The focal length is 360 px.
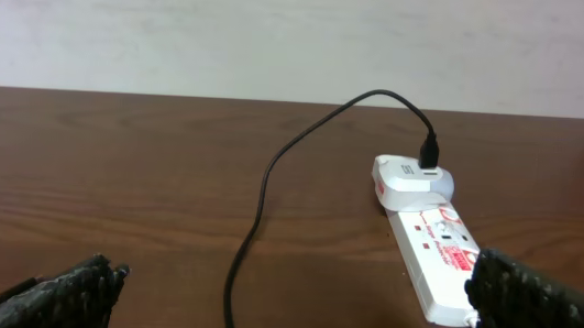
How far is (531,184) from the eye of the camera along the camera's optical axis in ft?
1.470

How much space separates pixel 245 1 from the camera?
530 mm

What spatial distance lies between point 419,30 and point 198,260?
1.555 ft

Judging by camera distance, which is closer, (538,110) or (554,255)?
(554,255)

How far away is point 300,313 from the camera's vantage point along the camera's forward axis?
11.00 inches

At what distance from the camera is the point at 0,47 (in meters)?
0.565

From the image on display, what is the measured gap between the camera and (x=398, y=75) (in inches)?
23.52

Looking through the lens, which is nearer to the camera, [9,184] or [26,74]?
[9,184]

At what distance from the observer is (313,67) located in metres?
0.588

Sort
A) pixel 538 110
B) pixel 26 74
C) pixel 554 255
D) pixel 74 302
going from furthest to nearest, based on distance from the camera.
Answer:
pixel 538 110 > pixel 26 74 > pixel 554 255 > pixel 74 302

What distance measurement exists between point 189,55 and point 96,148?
213 millimetres

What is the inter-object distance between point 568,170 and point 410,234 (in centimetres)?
31.2

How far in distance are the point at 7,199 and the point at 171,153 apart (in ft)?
0.585

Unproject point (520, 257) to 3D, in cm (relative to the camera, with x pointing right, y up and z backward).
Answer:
(21.6, -8.8, -34.1)

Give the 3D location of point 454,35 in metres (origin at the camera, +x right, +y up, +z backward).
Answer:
(0.256, 0.202, -0.562)

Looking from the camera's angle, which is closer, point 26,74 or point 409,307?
point 409,307

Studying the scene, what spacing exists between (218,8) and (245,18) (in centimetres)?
4.4

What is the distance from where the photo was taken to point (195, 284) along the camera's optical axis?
11.58 inches

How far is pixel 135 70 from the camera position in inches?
23.13

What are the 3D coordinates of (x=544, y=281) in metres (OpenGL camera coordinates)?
(0.053, -0.024, -0.076)

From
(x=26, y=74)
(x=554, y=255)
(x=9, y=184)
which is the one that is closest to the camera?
(x=554, y=255)

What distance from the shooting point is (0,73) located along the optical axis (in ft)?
1.928

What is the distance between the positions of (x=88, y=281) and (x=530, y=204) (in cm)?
46.1
